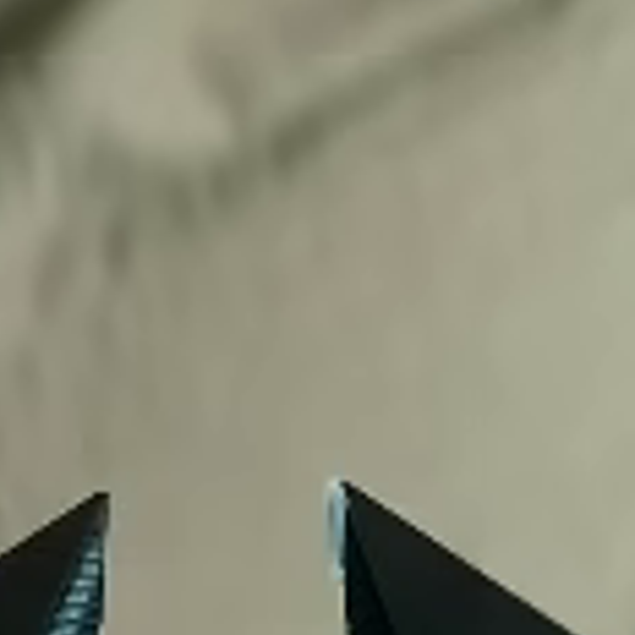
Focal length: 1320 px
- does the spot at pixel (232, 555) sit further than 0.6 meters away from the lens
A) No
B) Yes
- A
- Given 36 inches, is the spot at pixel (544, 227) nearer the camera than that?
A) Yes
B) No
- A
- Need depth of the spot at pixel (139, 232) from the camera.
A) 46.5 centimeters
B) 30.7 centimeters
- B
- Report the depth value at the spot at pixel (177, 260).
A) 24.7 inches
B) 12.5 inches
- B
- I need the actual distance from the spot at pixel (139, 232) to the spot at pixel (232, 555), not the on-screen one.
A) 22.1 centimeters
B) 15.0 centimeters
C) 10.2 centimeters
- C
